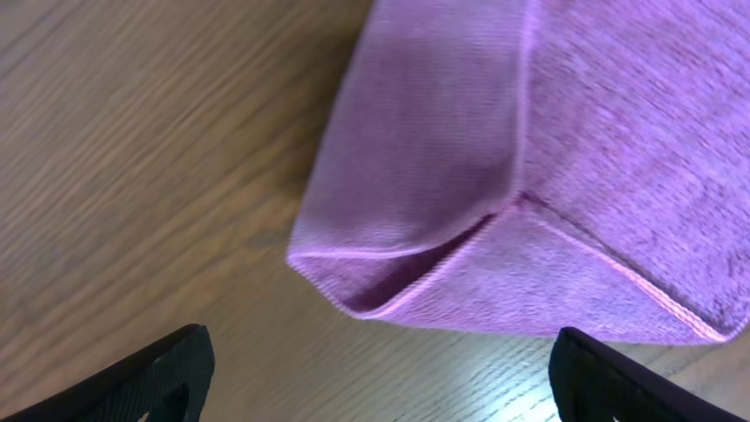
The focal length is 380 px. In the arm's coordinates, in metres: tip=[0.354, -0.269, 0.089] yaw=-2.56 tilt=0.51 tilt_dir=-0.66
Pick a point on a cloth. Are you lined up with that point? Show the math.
Cloth: at (527, 203)
Where the gripper would land: (409, 287)
Gap right in the image ≈ 0.055 m
Gap up in the image ≈ 0.040 m
Image right, in the arm's axes = (cos(yaw), sin(yaw)) = (cos(-2.56), sin(-2.56)) = (-0.836, -0.549)
Image up, in the arm's axes = (-sin(yaw), cos(yaw)) = (0.549, -0.836)
Move = gap right × image right + gap up × image up = 0.055 × (-0.836, -0.549) + 0.040 × (0.549, -0.836) = (-0.024, -0.064) m
New position = tip + move = (0.354, -0.269) + (-0.024, -0.064) = (0.330, -0.333) m
Distance to move = √((-0.024)² + (-0.064)²) = 0.068 m
Lined up (within 0.02 m)? 0.068 ≥ 0.02, so no
